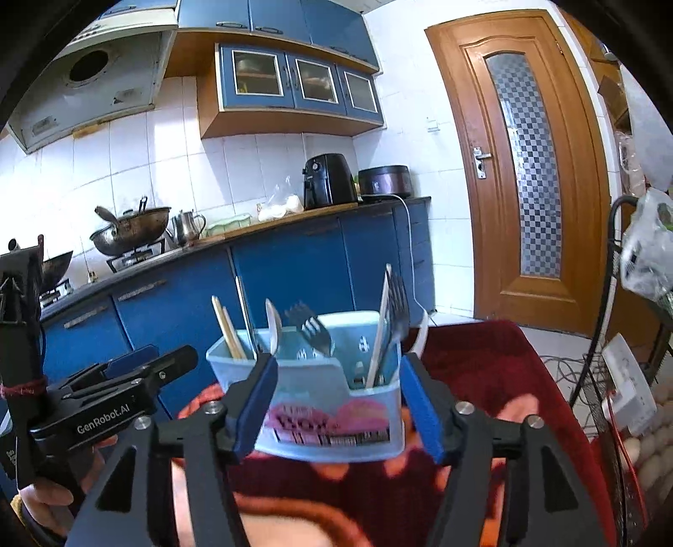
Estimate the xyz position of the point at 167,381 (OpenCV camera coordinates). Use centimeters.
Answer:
(-10.9, 5.7, 13.2)

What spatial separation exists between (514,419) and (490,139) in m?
1.385

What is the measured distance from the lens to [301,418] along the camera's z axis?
22.3cm

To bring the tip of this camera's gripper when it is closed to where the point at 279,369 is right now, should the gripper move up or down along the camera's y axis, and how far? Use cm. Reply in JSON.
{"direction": "down", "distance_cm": 2.9}

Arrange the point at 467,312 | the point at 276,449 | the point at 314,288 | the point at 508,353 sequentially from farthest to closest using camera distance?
1. the point at 467,312
2. the point at 314,288
3. the point at 508,353
4. the point at 276,449

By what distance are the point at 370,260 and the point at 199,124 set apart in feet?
3.643

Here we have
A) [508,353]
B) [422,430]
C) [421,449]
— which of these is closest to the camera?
[422,430]

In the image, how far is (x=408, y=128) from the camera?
1.352m

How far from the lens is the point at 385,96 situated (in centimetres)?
133.4

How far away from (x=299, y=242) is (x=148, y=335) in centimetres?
57.7

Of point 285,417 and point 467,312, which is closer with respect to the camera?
point 285,417

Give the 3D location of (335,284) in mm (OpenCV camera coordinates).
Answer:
(-10, -30, 1024)

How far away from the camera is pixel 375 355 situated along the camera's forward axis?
0.230m

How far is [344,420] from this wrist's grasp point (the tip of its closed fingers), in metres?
0.122

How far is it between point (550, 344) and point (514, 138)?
1.118 m

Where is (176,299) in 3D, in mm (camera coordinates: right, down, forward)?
(-445, 20, 614)

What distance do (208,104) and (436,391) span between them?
4.258ft

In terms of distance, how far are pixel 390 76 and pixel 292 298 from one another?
5.162ft

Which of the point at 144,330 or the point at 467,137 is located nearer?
the point at 144,330

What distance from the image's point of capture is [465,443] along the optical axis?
0.196 feet

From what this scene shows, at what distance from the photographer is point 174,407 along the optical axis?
24.28 inches

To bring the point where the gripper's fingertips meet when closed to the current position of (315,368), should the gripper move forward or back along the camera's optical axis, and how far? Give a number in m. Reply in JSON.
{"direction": "forward", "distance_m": 0.072}

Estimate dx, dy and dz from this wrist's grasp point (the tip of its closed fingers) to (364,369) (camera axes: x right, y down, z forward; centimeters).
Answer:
(2.8, 4.6, 13.6)

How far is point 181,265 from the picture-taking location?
61.3 cm

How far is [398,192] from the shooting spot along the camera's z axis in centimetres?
136.0

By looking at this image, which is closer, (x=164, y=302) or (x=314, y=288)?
(x=164, y=302)

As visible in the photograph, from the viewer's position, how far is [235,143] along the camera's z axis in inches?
43.69
